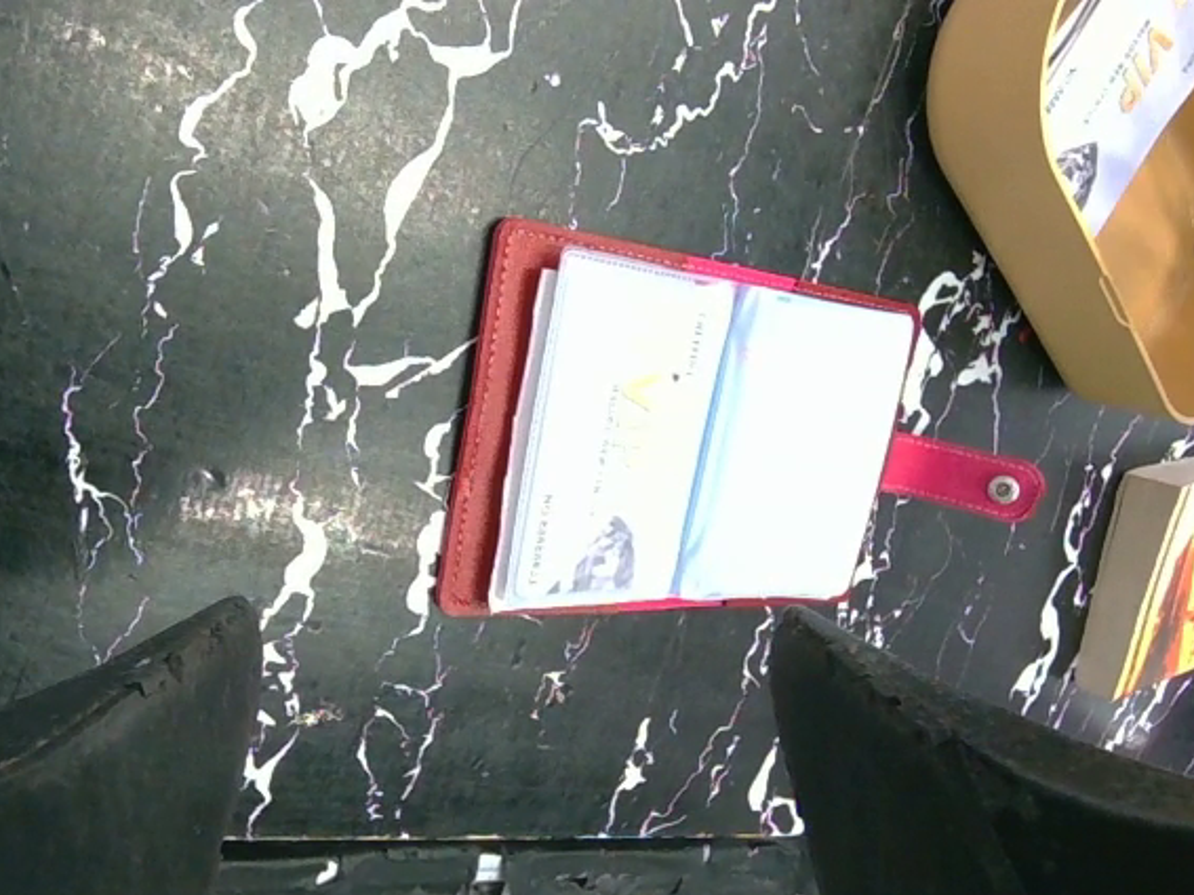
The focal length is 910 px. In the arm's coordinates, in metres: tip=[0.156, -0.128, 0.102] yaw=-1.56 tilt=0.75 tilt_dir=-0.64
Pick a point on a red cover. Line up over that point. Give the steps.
Red cover: at (936, 472)
Where the gripper would land: (337, 489)
Gap right in the image ~ 0.208 m
Gap up in the image ~ -0.018 m
Image right, in the arm's axes = (cos(yaw), sin(yaw)) = (cos(-1.56), sin(-1.56)) = (0.011, -1.000)
Image up, in the arm's axes = (-sin(yaw), cos(yaw)) = (1.000, 0.011)
Move = gap right * image right + gap up * image up = 0.208 * (0.011, -1.000) + (-0.018) * (1.000, 0.011) = (-0.016, -0.208) m
Goal = tip + move = (0.156, -0.128) + (-0.016, -0.208) = (0.140, -0.336) m
Length of the move = sqrt((-0.016)**2 + (-0.208)**2) = 0.209 m
Lined up to begin with (within 0.02 m)? 0.209 >= 0.02, so no
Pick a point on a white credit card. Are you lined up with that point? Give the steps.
White credit card: at (1136, 47)
Where the gripper would land: (337, 489)
Gap right in the image ~ 0.237 m
Gap up in the image ~ 0.114 m
Image right, in the arm's axes = (cos(yaw), sin(yaw)) = (cos(-1.56), sin(-1.56)) = (0.011, -1.000)
Image up, in the arm's axes = (-sin(yaw), cos(yaw)) = (1.000, 0.011)
Move = gap right * image right + gap up * image up = 0.237 * (0.011, -1.000) + 0.114 * (1.000, 0.011) = (0.117, -0.236) m
Goal = tip + move = (0.156, -0.128) + (0.117, -0.236) = (0.273, -0.364) m
Length of the move = sqrt(0.117**2 + (-0.236)**2) = 0.263 m
Lined up (within 0.02 m)? 0.263 >= 0.02, so no
